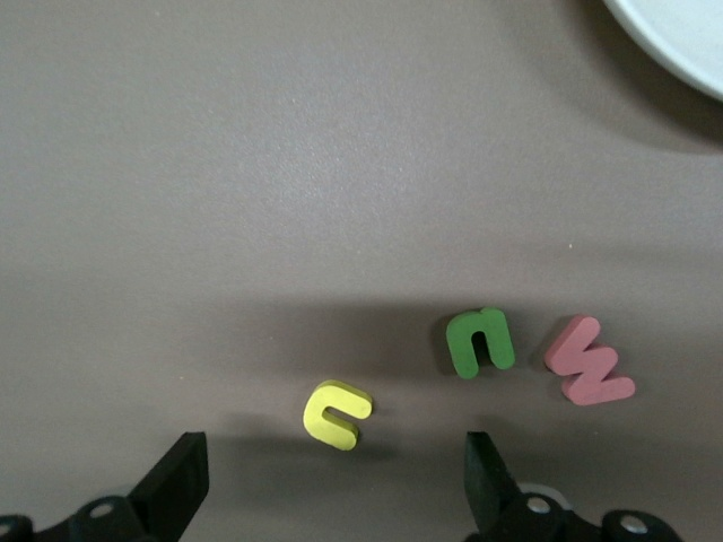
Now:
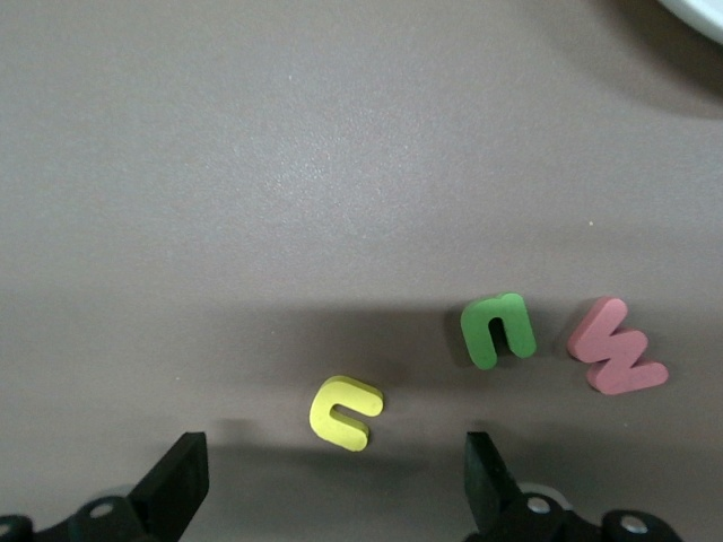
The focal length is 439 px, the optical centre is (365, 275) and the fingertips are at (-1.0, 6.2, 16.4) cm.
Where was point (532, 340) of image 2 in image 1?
[512, 353]
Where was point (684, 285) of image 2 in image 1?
[653, 306]
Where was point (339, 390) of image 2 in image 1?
[331, 393]
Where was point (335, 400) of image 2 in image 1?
[327, 403]
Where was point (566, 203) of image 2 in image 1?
[548, 226]
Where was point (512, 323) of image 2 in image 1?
[493, 337]
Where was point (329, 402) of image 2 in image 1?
[321, 404]
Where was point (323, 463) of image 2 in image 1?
[315, 459]
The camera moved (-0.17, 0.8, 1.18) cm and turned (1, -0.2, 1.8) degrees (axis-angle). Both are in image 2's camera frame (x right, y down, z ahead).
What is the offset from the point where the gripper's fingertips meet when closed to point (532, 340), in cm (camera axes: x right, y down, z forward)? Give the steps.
Same point in image 1: (512, 353)
Lens distortion: small
Corrected for the turn = (512, 353) rotated by (-1, 0.2, -1.8) degrees = (517, 356)
Disparity in y = 356 - 340 = 16 px
Pixels from centre = 356 - 275 = 81 px
Depth = (focal length * move down - pixels from centre * move ahead) / disparity = (439 * 0.8 - 81 * 1.18) / 16 = (351.2 - 95.58) / 16 = 255.62 / 16 = 16.0 cm
Right of the camera = (x - centre x) * depth / focal length = (532 - 365) * 16.0 / 439 = 6.1 cm
Down from the camera = (y - centre y) * depth / focal length = (340 - 275) * 16.0 / 439 = 2.4 cm
Offset = (right, down, depth) - fingertips = (6.1, 2.4, 16.0) - (-1.0, 6.2, 16.4) = (7.1, -3.8, -0.4) cm
If I closed now, would that point be between the fingertips? no
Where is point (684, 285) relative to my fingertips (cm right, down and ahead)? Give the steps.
Same point in image 1: (653, 306)
Lens distortion: small
Corrected for the turn = (653, 306) rotated by (-1, 0.2, -1.8) degrees = (657, 305)
Disparity in x = 657 - 684 = -27 px
Pixels from centre = 657 - 365 = 292 px
Depth = (focal length * move right - pixels from centre * move ahead) / disparity = (439 * (-0.17) - 292 * 1.18) / (-27) = (-74.63 - 344.56) / (-27) = -419.19 / (-27) = 15.5 cm
Right of the camera ~ 11.4 cm
Down from the camera ~ 0.3 cm
Offset = (right, down, depth) - fingertips = (11.4, 0.3, 15.5) - (-1.0, 6.2, 16.4) = (12.4, -5.9, -0.9) cm
If I closed now, would that point be between the fingertips? no
